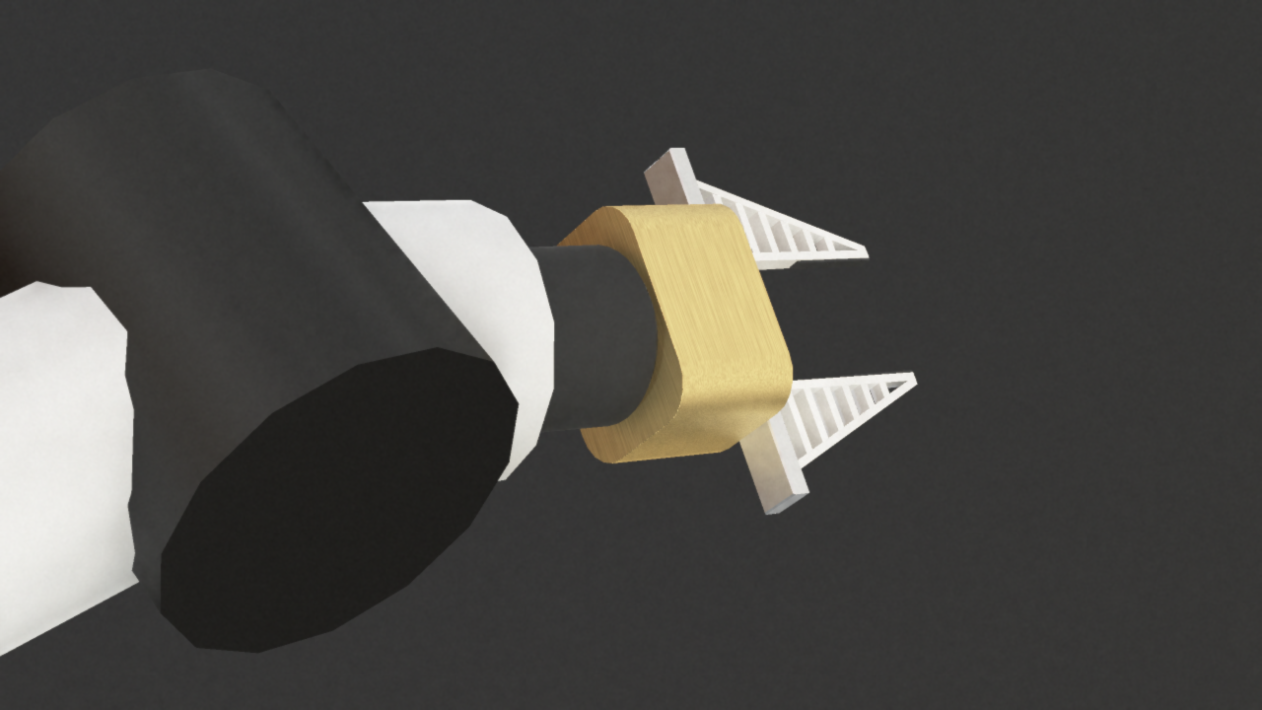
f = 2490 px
What depth would a depth sensor at the camera report for the spot at pixel 788,209? Use m. Return JSON.
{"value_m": 1.87}
What distance separates the spot at pixel 788,209 from the spot at pixel 1162,363? Use m. Return JSON.
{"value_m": 0.30}
Tell me if the spot at pixel 898,665 is nearer to the camera than 0.78m. Return JSON.
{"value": false}
Find the real distance, not the image one, between the spot at pixel 87,404 and the spot at pixel 668,81. Use m. Return JSON.
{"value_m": 1.42}
how much further back is the spot at pixel 1162,363 compared to the spot at pixel 87,404
Use m. Return JSON.
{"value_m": 1.22}
I'd like the distance from the camera to the spot at pixel 405,248. Use m. Return JSON.
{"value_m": 0.61}
What's the depth of the spot at pixel 668,81 in this frame? Use m. Return JSON.
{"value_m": 1.95}
